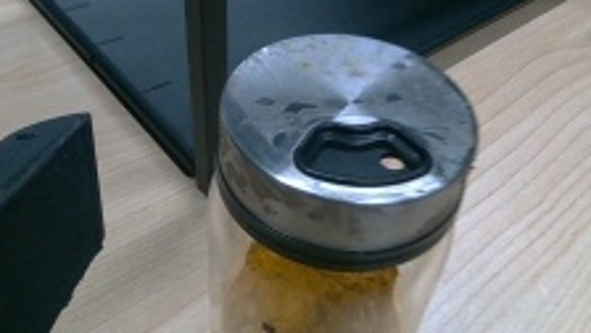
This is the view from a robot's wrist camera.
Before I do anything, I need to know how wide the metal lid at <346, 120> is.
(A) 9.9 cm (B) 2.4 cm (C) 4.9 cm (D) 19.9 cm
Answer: (C)
